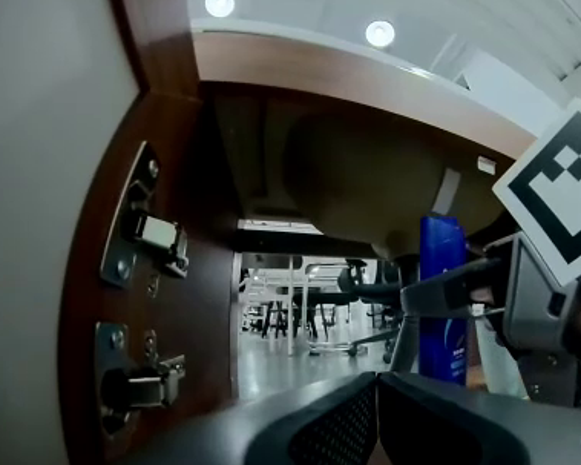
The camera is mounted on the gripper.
| pixel (315, 100) observed depth | 6.3 in. |
| further back: pixel (403, 347) or pixel (520, 69) | Pixel (520, 69). |
| pixel (376, 382) depth | 3.4 in. |
| distant one of pixel (393, 95), pixel (460, 183) | Pixel (460, 183). |
| pixel (491, 240) depth value | 16.1 in. |
